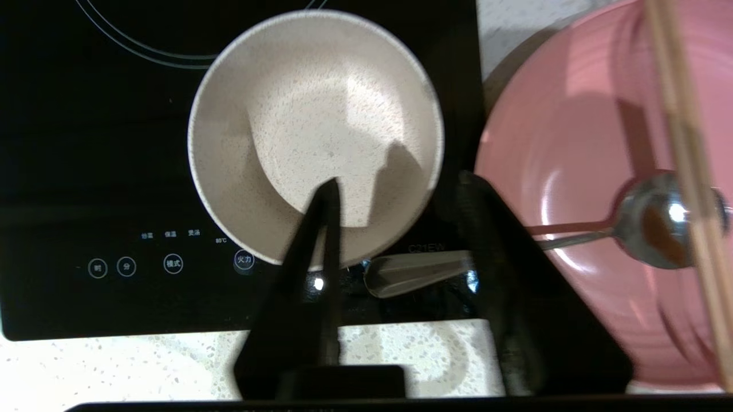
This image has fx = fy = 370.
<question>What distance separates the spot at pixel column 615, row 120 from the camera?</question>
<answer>The image puts the spot at pixel column 615, row 120 at a depth of 20.2 cm.</answer>
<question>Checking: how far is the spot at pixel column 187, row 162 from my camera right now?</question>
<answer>From where the picture was taken, the spot at pixel column 187, row 162 is about 22.5 cm away.</answer>
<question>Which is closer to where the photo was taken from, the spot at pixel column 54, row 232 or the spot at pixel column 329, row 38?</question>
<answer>Checking the spot at pixel column 54, row 232 against the spot at pixel column 329, row 38, the one with less depth is the spot at pixel column 329, row 38.</answer>
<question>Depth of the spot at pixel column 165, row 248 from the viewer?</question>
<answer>The camera is separated from the spot at pixel column 165, row 248 by 22.8 cm.</answer>
